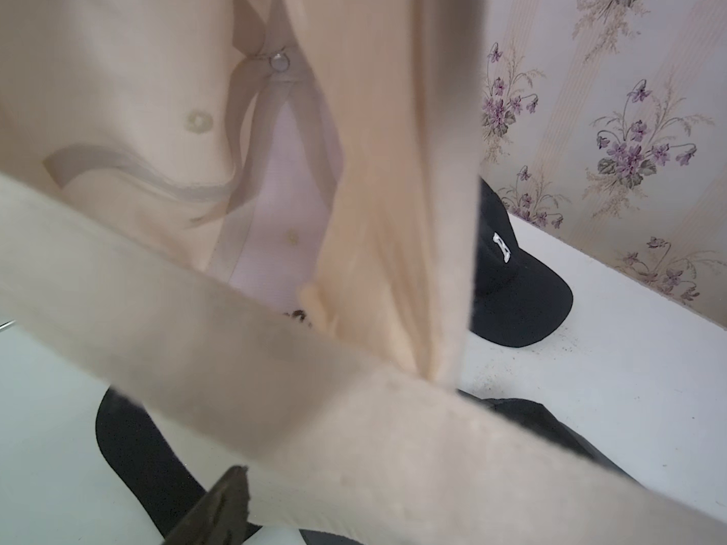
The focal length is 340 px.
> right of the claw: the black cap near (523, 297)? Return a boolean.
True
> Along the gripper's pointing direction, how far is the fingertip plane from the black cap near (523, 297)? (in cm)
31.6cm
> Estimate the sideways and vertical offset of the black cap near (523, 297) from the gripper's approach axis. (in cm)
Right by 19.9cm, down by 12.4cm
